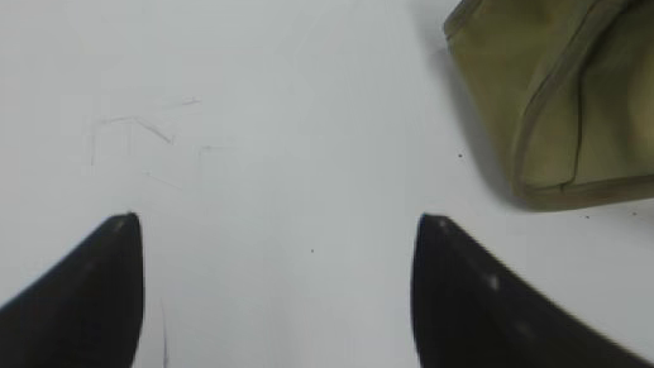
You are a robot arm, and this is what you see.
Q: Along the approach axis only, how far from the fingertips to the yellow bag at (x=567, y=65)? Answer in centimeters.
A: 16.1 cm.
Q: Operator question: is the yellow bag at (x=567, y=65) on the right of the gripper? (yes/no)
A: yes
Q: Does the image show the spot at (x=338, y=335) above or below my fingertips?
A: Below.
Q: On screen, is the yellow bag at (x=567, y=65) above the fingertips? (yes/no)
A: Yes.
